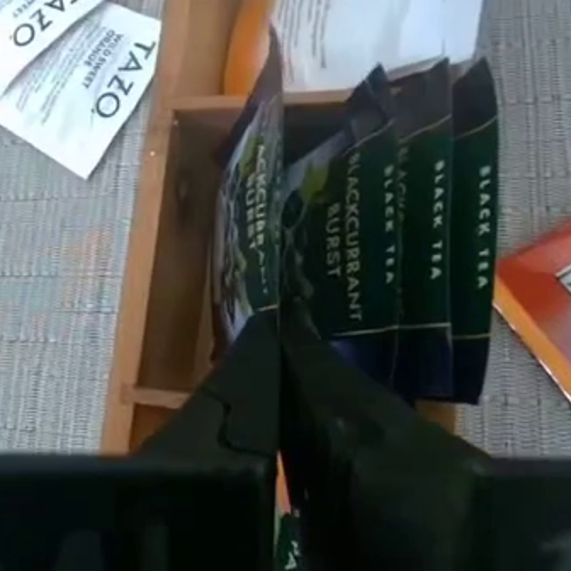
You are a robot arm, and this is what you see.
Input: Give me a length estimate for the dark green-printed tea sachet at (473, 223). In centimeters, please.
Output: Roughly 6.3 cm.
